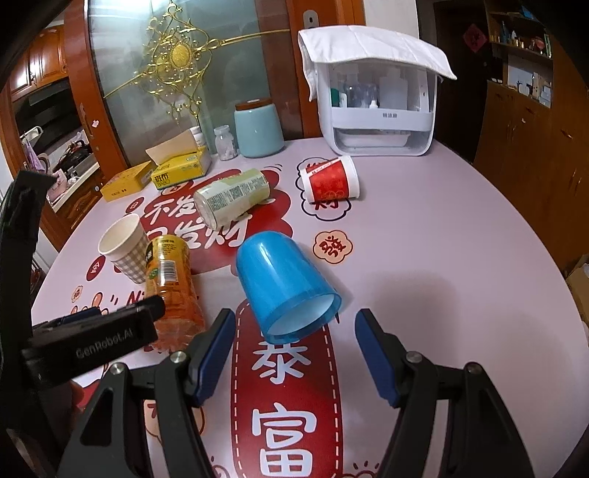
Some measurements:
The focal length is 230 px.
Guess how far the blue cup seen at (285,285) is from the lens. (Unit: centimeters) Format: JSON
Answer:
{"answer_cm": 17.4}
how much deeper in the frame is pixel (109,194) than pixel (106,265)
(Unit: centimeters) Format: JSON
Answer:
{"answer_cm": 18.4}
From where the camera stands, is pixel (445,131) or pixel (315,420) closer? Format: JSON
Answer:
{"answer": "pixel (315,420)"}
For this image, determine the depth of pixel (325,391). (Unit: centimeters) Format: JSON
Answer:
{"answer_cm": 16.6}
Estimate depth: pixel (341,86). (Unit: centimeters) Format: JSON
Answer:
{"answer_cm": 33.7}
